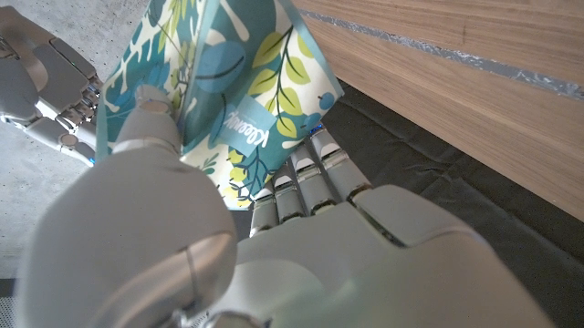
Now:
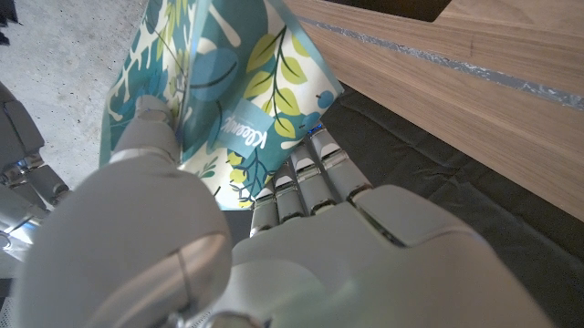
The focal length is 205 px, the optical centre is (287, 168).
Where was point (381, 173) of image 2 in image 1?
[375, 170]
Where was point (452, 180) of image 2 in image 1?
[444, 176]
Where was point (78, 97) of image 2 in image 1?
hidden
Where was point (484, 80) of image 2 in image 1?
[476, 70]
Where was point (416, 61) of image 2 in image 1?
[407, 51]
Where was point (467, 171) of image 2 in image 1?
[459, 166]
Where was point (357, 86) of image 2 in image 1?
[349, 79]
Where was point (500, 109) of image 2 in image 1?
[493, 101]
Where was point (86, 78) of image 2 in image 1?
hidden
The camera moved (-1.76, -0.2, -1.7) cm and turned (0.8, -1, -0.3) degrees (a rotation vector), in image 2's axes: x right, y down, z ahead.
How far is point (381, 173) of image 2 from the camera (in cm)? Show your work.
In image 1: (375, 170)
Lens distortion: small
Corrected for the turn = (375, 170) rotated by (-0.8, 1, 0.3) degrees = (379, 173)
Disparity in x = 379 - 381 = -2 px, too small to triangulate
Depth by eye ≈ 55.9 cm
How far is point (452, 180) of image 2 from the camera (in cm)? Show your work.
In image 1: (444, 176)
Lens distortion: small
Corrected for the turn = (444, 176) rotated by (-0.8, 1, 0.3) degrees = (450, 180)
Disparity in x = 450 - 452 = -2 px, too small to triangulate
Depth by eye ≈ 46.4 cm
